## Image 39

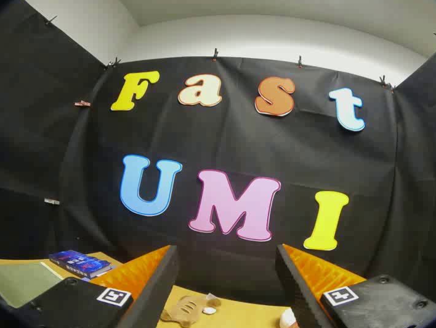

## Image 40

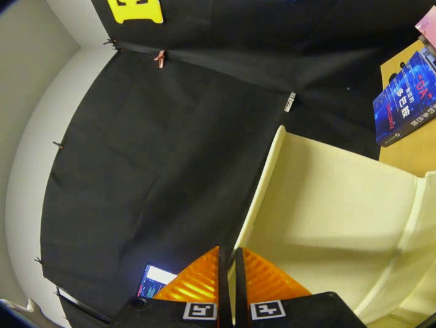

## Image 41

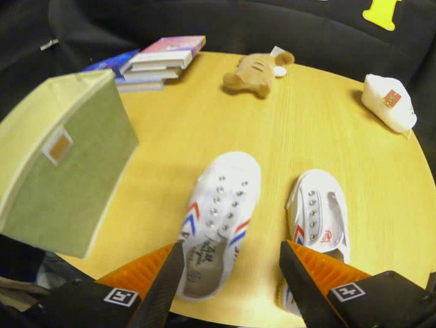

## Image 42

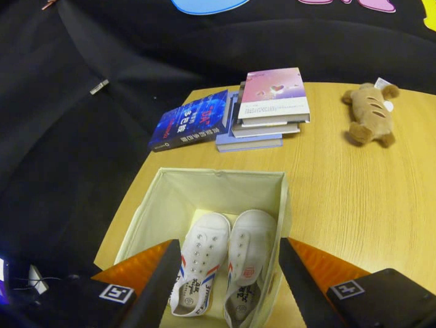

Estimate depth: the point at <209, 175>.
about 26.9 cm
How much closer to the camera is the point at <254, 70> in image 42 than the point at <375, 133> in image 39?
10.5 cm
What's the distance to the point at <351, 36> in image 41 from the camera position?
about 46.9 cm
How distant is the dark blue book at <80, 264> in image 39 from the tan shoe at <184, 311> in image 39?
about 47.0 cm
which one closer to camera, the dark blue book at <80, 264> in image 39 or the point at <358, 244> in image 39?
the dark blue book at <80, 264> in image 39
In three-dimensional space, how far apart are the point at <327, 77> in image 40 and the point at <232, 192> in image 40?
about 69.2 cm
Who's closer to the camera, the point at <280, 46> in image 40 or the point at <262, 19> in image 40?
the point at <262, 19> in image 40
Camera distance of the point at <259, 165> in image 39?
about 85.1 cm
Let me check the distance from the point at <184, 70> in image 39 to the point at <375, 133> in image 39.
about 114.6 cm
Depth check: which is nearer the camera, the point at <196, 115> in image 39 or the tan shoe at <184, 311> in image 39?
the tan shoe at <184, 311> in image 39
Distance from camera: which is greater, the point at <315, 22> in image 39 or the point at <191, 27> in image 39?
the point at <191, 27> in image 39
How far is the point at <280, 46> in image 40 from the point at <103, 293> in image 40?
about 166.9 cm
